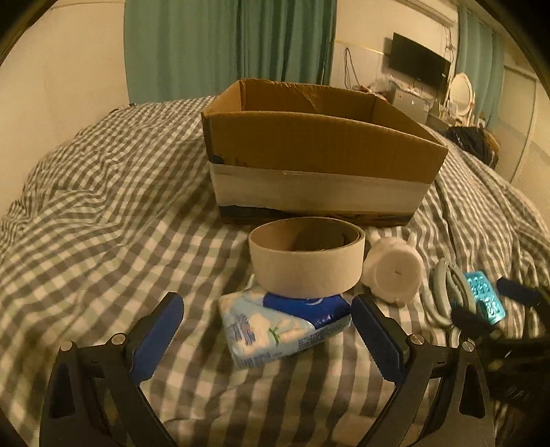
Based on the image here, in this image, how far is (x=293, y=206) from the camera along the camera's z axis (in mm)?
182

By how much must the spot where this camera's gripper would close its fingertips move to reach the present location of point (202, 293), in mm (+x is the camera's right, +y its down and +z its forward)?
(-46, 7, 13)

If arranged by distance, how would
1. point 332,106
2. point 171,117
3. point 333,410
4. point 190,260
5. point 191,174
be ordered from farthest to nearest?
point 171,117, point 332,106, point 191,174, point 190,260, point 333,410

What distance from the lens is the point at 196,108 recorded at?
0.449 meters

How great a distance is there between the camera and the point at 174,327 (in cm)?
9.2

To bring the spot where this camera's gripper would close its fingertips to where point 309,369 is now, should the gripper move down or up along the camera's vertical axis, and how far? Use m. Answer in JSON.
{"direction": "down", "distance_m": 0.040}

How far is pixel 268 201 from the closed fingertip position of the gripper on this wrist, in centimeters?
8.0

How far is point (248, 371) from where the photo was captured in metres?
0.105

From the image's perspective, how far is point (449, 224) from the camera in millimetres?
204

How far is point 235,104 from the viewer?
8.89 inches

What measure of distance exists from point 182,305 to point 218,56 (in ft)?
5.962

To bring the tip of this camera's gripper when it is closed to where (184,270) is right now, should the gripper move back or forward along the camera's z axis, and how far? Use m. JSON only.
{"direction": "forward", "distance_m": 0.025}

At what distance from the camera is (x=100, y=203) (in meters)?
0.216

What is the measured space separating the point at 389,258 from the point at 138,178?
290mm

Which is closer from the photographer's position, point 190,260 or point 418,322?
point 418,322

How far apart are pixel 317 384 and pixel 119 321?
12.5cm

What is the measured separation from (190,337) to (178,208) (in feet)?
0.412

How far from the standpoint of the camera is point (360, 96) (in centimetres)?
24.8

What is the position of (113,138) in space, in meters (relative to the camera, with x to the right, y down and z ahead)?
(-0.295, -0.186, 0.295)

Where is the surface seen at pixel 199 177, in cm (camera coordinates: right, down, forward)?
(-7.8, -6.7, 23.2)

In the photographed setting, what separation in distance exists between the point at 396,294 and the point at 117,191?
32.7cm

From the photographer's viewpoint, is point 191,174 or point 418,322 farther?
point 191,174

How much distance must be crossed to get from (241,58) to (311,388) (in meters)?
2.326

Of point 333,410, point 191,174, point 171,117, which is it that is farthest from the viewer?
point 171,117

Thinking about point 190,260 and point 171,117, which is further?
point 171,117

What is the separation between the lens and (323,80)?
165.3 centimetres

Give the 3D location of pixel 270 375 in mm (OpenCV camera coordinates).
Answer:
(2, 79, 101)
